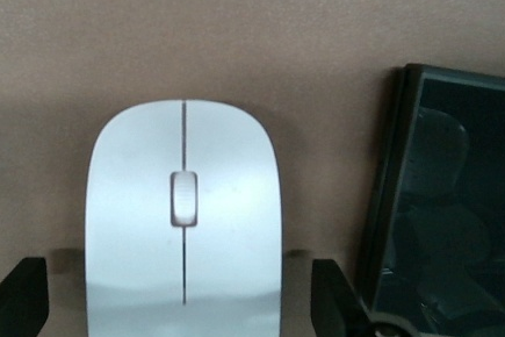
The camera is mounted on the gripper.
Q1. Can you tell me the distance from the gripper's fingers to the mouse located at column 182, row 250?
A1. 4.7 centimetres

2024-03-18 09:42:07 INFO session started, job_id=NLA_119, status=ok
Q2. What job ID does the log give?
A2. The log gives the job ID as NLA_119.

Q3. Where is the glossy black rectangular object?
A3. It is to the right of the white rounded object.

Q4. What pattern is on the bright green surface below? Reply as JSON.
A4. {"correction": "The surface is brown, not bright green, and it looks plain."}

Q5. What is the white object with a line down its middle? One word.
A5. Mouse

